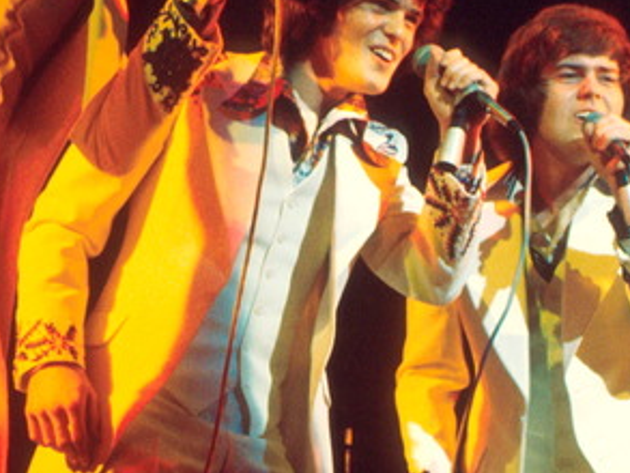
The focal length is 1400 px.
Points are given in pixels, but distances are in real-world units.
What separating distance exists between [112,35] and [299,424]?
2.76 feet

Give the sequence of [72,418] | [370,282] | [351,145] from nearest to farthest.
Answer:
[72,418] < [351,145] < [370,282]

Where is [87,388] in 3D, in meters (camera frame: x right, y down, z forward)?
(-0.41, 0.28, 2.64)

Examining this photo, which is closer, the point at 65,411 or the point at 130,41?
the point at 65,411

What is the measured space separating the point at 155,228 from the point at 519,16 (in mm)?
1378

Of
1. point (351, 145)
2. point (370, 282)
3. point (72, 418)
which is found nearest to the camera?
point (72, 418)

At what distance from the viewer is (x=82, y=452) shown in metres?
2.62

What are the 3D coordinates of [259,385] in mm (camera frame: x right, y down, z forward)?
(-105, 289, 2761)

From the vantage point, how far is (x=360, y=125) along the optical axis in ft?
10.1

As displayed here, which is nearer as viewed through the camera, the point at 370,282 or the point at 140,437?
the point at 140,437

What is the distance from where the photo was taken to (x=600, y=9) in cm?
376

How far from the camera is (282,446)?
279cm

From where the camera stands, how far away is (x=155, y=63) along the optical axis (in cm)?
284

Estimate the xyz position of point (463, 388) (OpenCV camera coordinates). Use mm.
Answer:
(330, 339, 3117)

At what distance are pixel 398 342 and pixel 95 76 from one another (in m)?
1.34

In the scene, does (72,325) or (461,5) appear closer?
(72,325)

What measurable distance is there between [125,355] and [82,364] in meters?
0.08

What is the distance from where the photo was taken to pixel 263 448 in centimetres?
273

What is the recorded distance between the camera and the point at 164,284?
277cm

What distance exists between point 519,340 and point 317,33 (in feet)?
2.71

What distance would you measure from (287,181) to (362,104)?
32 centimetres

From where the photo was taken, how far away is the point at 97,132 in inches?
113

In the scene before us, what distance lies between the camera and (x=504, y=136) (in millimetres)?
3284
